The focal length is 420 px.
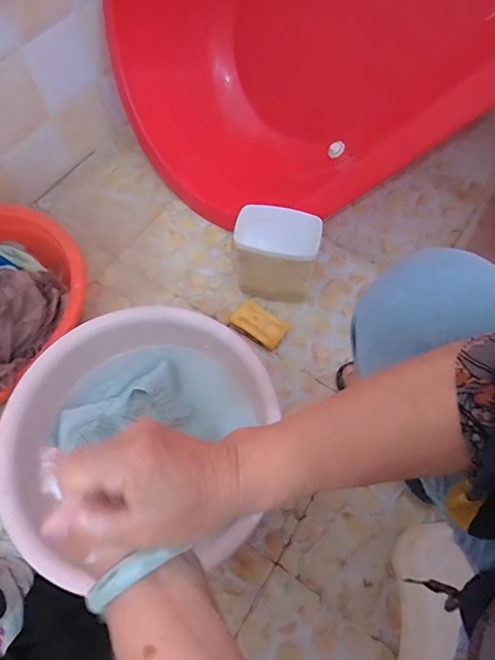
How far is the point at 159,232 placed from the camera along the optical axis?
2.988 ft

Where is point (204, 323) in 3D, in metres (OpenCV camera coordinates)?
(-0.068, -0.010, 0.667)

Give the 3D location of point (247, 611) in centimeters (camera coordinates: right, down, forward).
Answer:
(-0.1, 42.3, 63.5)

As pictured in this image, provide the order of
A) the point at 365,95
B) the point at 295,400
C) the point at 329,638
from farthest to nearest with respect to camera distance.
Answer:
1. the point at 365,95
2. the point at 295,400
3. the point at 329,638

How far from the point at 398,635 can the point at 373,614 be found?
4.0cm

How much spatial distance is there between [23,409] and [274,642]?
49.4cm

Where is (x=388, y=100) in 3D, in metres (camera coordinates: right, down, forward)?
(0.286, -0.464, 0.853)

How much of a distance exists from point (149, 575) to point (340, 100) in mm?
934

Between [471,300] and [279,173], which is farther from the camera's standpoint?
[279,173]

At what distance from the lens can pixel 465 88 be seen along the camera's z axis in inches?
29.17

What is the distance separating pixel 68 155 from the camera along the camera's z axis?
3.121ft

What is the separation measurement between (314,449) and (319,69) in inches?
32.28

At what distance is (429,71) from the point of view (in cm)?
73.7

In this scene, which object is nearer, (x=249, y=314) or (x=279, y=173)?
(x=249, y=314)

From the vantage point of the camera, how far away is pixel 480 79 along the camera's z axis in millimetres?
700

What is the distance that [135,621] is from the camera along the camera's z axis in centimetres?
24.7

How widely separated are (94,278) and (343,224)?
1.785ft

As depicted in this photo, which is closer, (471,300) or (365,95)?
(471,300)

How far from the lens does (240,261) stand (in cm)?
77.9

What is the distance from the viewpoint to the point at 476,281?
0.312m

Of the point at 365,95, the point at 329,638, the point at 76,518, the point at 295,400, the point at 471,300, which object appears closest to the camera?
the point at 76,518

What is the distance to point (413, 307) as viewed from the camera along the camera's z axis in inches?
12.54

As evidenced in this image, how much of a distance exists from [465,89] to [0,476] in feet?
3.147
